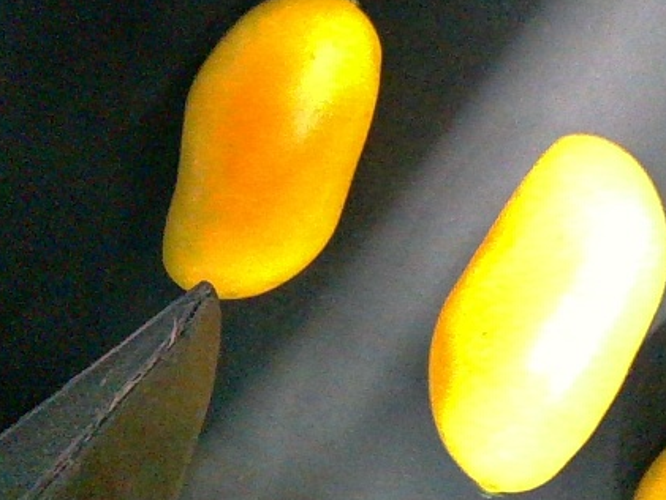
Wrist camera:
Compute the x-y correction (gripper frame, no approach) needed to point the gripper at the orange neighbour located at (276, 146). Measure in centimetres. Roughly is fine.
It's 6 centimetres left and 3 centimetres down.

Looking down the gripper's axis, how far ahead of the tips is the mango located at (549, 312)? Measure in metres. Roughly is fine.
Roughly 0.06 metres ahead of the tips.

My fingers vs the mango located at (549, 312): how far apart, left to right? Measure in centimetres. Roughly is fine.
That's 3 centimetres right.

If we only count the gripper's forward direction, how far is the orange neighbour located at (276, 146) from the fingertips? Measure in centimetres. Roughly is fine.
11 centimetres from the fingertips.

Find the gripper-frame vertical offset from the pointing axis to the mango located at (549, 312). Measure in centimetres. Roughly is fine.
Shift 6 centimetres down.

